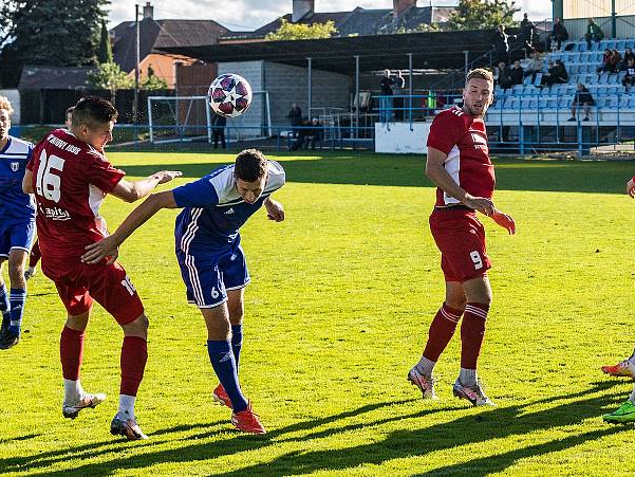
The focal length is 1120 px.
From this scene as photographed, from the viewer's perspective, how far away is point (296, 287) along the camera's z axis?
11712 mm

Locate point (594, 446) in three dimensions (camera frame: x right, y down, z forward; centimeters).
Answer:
(148, 112, 599)

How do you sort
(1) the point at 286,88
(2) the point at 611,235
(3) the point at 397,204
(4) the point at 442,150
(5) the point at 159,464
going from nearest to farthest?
1. (5) the point at 159,464
2. (4) the point at 442,150
3. (2) the point at 611,235
4. (3) the point at 397,204
5. (1) the point at 286,88

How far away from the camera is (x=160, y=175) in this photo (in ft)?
21.8

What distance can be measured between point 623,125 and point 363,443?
99.1ft

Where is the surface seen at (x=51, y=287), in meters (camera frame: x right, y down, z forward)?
(-2.86, 0.52, 12.18)

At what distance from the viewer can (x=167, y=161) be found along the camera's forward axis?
36162 millimetres

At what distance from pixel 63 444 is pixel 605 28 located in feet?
127

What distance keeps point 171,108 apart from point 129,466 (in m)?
50.4

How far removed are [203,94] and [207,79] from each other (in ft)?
3.71

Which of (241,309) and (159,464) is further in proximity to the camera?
(241,309)

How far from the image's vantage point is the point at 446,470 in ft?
18.5

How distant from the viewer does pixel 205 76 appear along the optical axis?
56846 millimetres

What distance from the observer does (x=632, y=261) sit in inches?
507

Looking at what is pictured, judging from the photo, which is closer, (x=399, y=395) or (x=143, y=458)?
(x=143, y=458)

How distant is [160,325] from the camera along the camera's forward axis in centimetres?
979

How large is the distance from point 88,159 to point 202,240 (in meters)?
0.79

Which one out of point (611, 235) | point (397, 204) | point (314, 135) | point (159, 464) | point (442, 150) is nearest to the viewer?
point (159, 464)

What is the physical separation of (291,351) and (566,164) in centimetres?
2458

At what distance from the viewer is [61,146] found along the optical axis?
6.45 meters

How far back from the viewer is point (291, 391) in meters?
7.35

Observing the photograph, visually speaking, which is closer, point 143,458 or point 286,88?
point 143,458

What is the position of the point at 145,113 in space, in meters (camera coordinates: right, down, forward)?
(-9.60, -6.95, 62.98)
